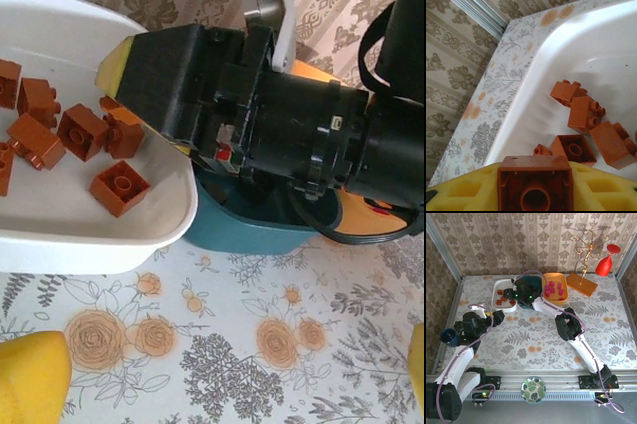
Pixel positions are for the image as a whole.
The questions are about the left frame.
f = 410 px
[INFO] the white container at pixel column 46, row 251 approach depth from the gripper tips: 12cm
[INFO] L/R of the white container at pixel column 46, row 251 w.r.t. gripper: Left
